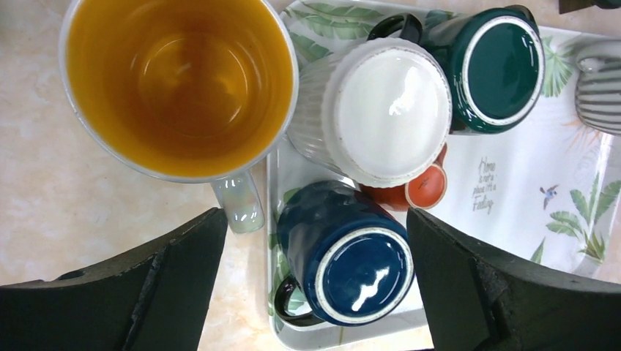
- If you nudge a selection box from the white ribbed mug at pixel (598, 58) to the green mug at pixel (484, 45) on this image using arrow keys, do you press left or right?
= left
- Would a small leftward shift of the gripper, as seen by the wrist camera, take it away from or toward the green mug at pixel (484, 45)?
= away from
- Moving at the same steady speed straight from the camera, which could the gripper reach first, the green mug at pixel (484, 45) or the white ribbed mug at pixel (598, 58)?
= the green mug
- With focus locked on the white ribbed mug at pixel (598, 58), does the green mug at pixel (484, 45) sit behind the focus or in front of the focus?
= in front of the focus
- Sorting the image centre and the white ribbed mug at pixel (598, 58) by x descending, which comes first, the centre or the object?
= the object
